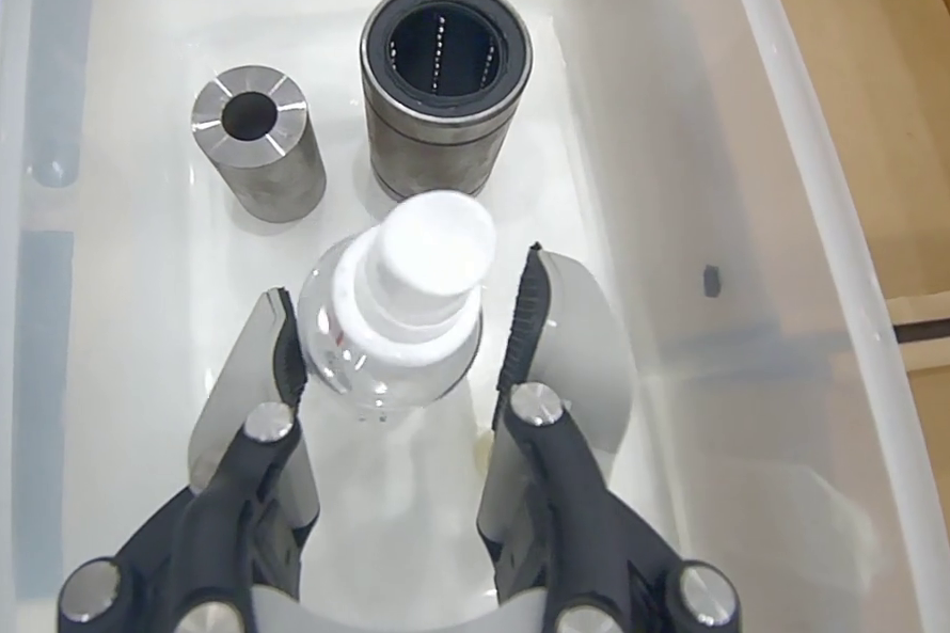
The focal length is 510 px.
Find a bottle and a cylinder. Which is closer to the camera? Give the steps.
Bottle: at (418, 267), depth ~ 8.3 cm
Cylinder: at (252, 123), depth ~ 17.2 cm
Compare the depths: 8.3 < 17.2
Answer: bottle
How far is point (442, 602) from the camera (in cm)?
18.0
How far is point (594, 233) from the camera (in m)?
0.212
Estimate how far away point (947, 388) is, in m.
0.198
